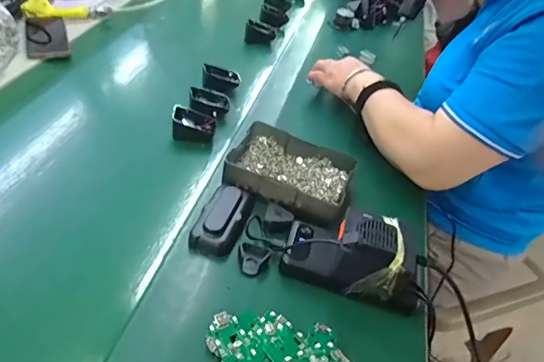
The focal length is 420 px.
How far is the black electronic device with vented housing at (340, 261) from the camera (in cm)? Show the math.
Endpoints: (281, 256), (419, 298)
Real span ~ 15.9 cm
Span in the image = sqrt((419 - 281)**2 + (298 - 256)**2) = 144 px
Depth = focal length * real span / span in the image = 420 * 15.9 / 144 = 46.4 cm
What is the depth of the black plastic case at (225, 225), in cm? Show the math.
Endpoints: (240, 188), (203, 255)
Real span ~ 9.3 cm
Span in the image = sqrt((240 - 203)**2 + (255 - 188)**2) = 77 px
Depth = focal length * real span / span in the image = 420 * 9.3 / 77 = 50.7 cm
